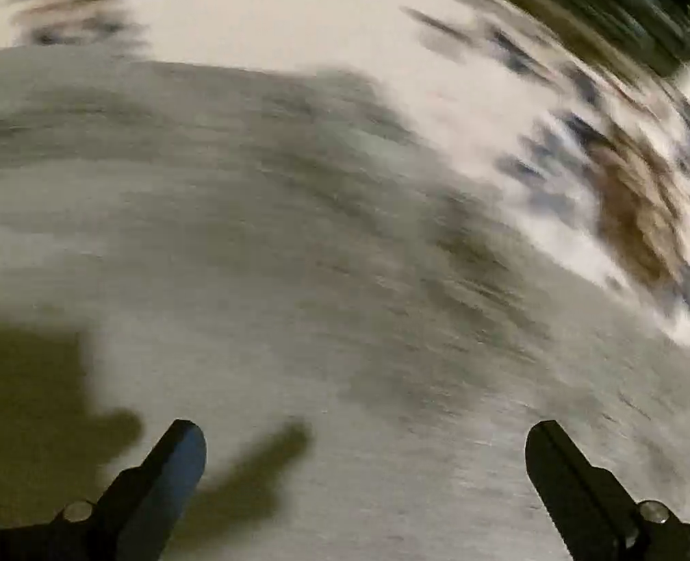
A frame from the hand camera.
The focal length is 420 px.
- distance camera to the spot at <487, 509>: 218 millimeters
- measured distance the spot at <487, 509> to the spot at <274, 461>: 137 millimeters
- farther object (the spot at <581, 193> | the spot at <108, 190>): The spot at <581, 193>
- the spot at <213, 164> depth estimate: 191 millimeters
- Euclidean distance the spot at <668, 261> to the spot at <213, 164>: 356 millimeters
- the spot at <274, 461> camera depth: 184 millimeters
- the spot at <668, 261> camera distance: 284 millimeters
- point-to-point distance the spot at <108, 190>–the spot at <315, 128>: 108 millimeters
